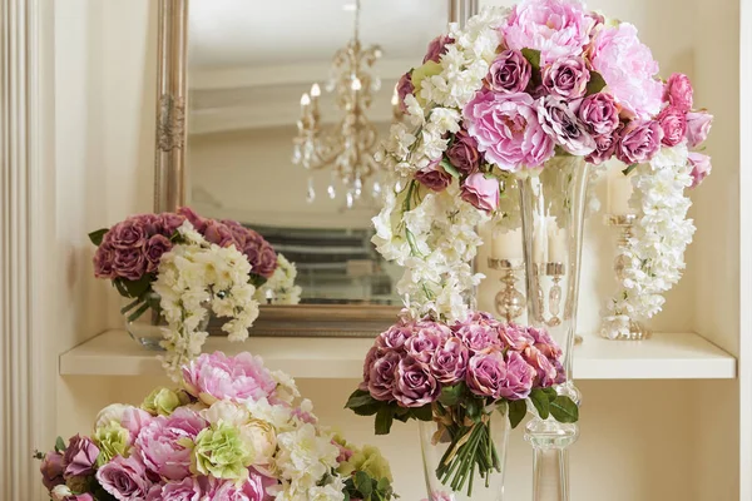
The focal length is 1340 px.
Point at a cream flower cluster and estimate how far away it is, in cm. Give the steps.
Position in the image: (654, 239)
Endpoints: (624, 335), (679, 144)
Span in pixels = √((679 - 624)² + (335 - 144)²) = 199 px
Real span ≈ 28.6 cm
Distance = focal length · real span / span in pixels = 1340 · 28.6 / 199 = 192.6 cm
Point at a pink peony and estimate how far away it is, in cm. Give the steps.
Position in the image: (628, 70)
Endpoints: (607, 28), (651, 117)
Span in pixels = √((651 - 607)² + (117 - 28)²) = 99 px
Real span ≈ 13.2 cm
Distance = focal length · real span / span in pixels = 1340 · 13.2 / 99 = 178.7 cm
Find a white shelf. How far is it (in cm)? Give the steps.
Position in the image: (351, 355)
Endpoints: (60, 360), (732, 360)
Span in pixels = 732 - 60 = 672 px
Real span ≈ 125.4 cm
Distance = focal length · real span / span in pixels = 1340 · 125.4 / 672 = 250.1 cm
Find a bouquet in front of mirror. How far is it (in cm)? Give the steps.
Position in the image: (461, 385)
Endpoints: (351, 395), (562, 380)
Span in pixels = √((562 - 351)² + (395 - 380)²) = 212 px
Real span ≈ 28.0 cm
Distance = focal length · real span / span in pixels = 1340 · 28.0 / 212 = 177.0 cm
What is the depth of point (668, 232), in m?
1.92
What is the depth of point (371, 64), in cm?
273.7
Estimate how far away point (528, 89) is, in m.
1.80
